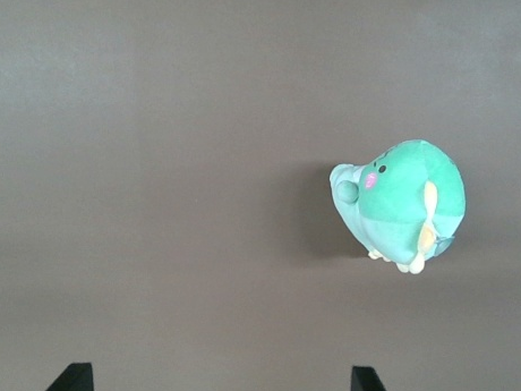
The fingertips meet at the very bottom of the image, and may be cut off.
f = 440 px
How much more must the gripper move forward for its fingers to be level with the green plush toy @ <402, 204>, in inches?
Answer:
10.2 in
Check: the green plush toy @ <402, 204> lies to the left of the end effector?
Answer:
no
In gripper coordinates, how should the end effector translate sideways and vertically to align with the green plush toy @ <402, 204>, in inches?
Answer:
right: 6.0 in, up: 1.6 in
